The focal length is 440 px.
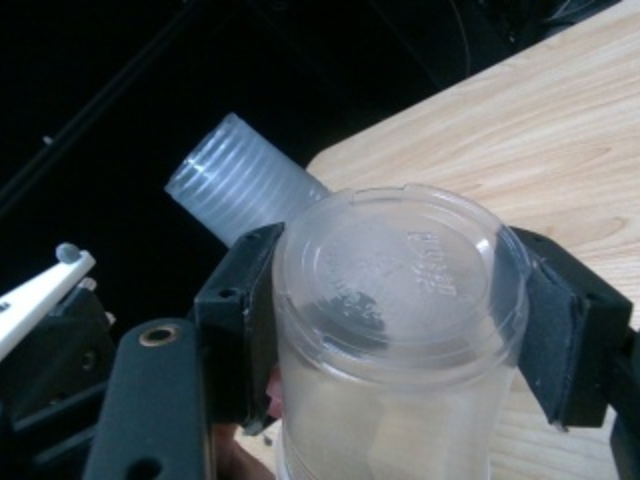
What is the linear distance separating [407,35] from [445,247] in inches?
62.56

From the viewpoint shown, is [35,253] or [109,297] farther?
[109,297]

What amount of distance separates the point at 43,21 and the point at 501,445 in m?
1.311

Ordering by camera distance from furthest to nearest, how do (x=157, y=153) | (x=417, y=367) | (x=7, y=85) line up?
1. (x=157, y=153)
2. (x=7, y=85)
3. (x=417, y=367)

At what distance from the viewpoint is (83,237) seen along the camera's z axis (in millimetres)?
1147

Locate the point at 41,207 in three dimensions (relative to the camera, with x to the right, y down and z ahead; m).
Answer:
(-0.676, -0.080, 1.096)

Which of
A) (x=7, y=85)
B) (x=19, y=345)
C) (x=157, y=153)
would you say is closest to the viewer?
(x=19, y=345)

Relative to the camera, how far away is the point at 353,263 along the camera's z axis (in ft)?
0.275

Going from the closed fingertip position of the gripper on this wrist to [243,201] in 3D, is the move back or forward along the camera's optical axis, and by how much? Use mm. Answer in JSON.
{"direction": "forward", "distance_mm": 90}

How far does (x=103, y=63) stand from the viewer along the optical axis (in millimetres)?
1149

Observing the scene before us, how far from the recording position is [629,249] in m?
0.214

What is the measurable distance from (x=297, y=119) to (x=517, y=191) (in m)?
1.278

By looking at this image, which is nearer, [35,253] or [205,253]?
[35,253]

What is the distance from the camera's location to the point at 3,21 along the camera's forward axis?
1.043 meters

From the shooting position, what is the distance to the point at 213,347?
72 millimetres

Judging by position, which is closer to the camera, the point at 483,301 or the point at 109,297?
the point at 483,301

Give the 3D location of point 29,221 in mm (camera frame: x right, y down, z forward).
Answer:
(-697, -46, 1086)

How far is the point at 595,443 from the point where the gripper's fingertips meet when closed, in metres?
0.141

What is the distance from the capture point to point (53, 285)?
0.147 metres

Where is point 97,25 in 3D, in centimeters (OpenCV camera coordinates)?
(-56.5, -54.8, 113.6)

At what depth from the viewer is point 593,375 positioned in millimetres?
70

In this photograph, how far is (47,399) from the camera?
0.468 ft

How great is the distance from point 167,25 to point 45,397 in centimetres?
130.1

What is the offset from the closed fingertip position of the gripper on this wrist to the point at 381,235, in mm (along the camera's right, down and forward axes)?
(-4, -7, -25)

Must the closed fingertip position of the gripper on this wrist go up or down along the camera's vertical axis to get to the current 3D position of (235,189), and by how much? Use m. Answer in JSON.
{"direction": "up", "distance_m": 0.030}

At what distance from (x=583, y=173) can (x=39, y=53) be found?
1236 millimetres

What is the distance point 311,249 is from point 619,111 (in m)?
0.296
